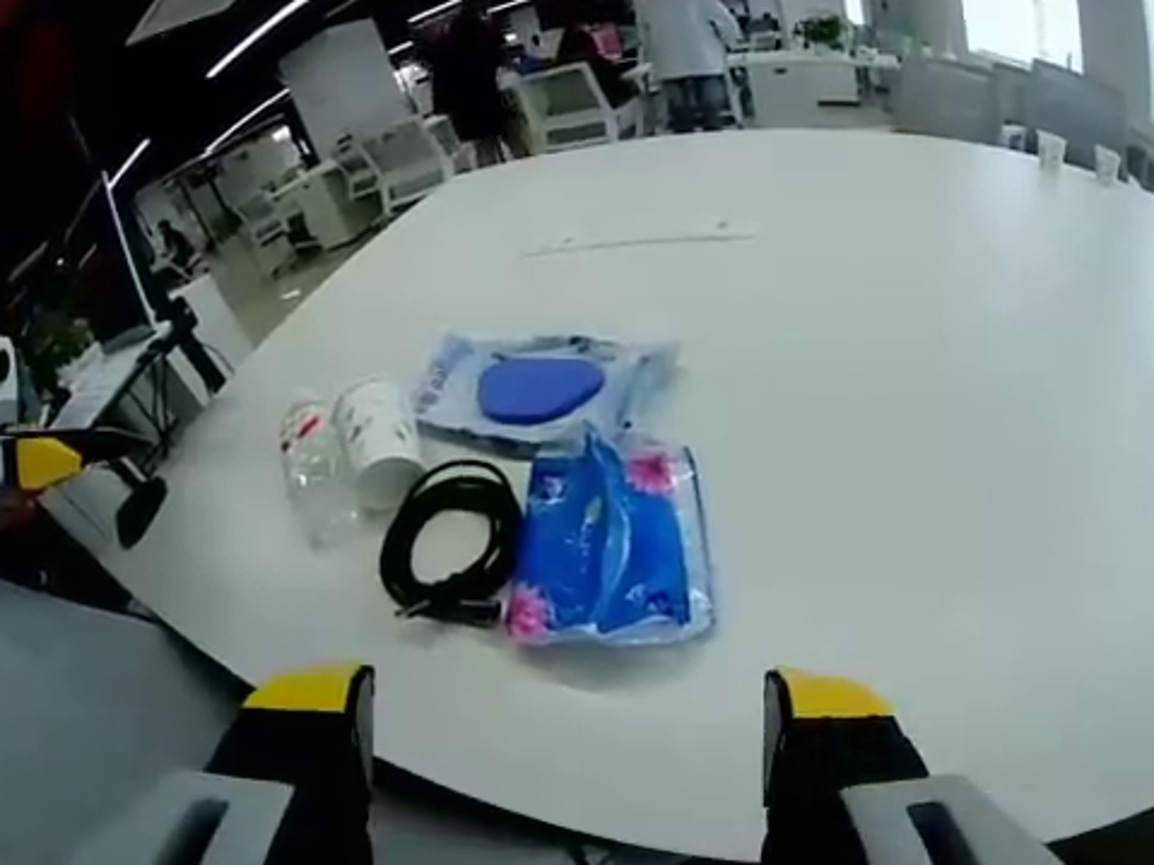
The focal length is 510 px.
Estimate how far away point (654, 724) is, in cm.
21.5
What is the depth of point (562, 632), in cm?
24.4
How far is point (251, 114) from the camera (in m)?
3.96
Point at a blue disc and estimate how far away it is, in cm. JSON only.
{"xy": [536, 389], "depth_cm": 39.8}
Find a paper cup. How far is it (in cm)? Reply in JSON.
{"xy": [377, 425], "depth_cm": 34.7}
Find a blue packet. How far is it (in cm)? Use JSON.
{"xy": [613, 540], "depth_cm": 26.2}
